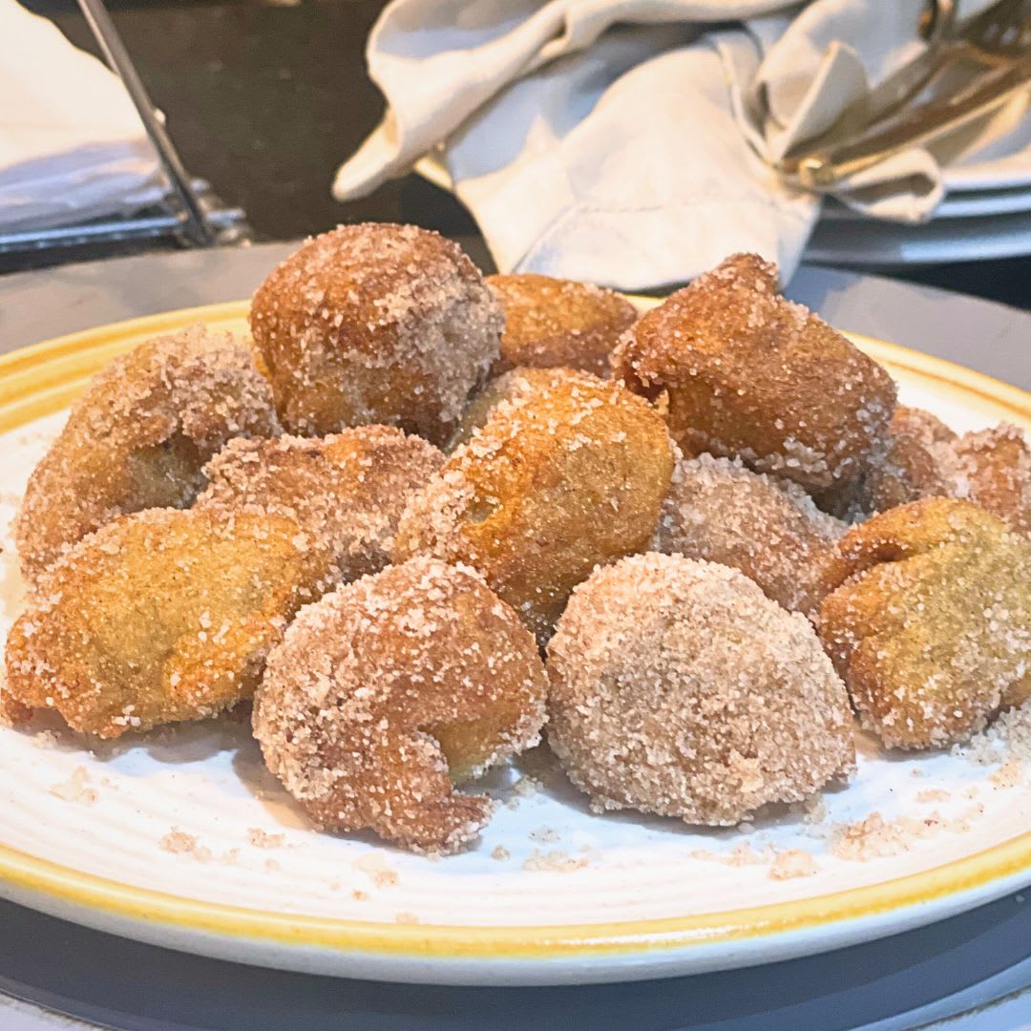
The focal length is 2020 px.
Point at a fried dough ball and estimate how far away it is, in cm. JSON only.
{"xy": [692, 693], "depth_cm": 31.2}
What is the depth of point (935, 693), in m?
0.33
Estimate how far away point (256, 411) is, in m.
0.37
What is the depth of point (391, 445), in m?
0.36
